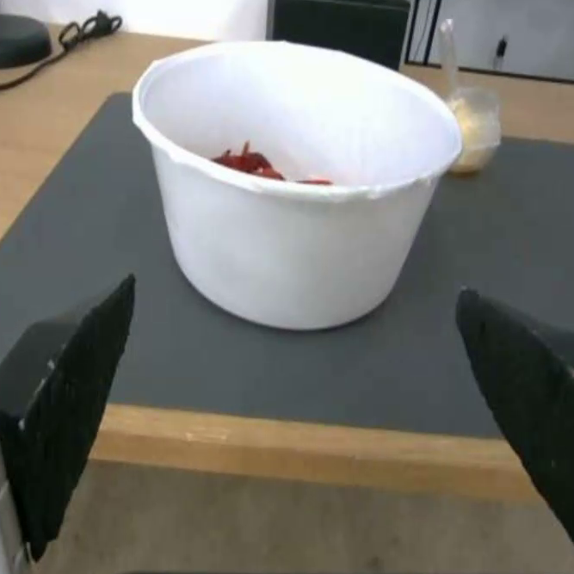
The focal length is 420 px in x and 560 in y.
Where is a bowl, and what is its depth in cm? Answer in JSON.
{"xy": [297, 216], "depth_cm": 22.5}
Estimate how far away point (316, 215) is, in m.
0.224
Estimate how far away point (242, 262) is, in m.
0.252
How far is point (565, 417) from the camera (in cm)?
8.7
